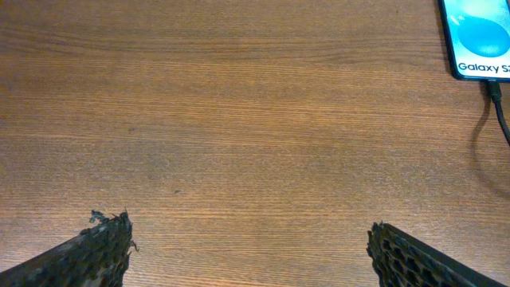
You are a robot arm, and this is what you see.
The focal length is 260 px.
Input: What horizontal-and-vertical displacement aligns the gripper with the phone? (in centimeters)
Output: Shift 26 centimeters to the right and 7 centimeters up.
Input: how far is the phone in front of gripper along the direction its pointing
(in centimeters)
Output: I'd say 27 centimeters.
